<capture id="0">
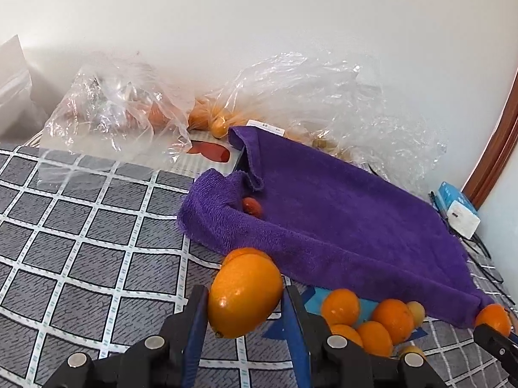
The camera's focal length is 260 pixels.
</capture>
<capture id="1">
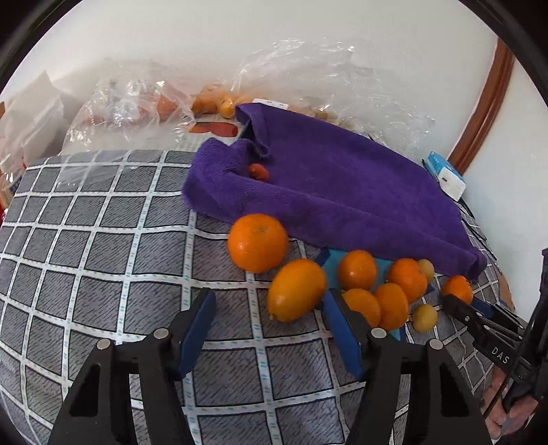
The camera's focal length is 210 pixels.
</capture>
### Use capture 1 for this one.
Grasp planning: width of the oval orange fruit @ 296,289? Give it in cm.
3.0 cm

